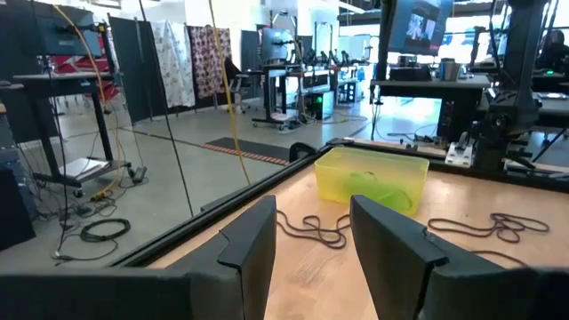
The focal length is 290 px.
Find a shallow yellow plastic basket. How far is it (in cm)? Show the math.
Position in the image: (352, 179)
Opposite edges: (316, 167), (422, 188)
Size in the image = sqrt((422 - 316)^2 + (188 - 167)^2) = 108 px
Real size ≈ 17.4 cm
Depth = focal length * real size / size in the image = 290 * 17.4 / 108 = 46.7 cm
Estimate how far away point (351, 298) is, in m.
0.310
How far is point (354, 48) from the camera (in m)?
4.829
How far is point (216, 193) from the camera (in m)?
2.437
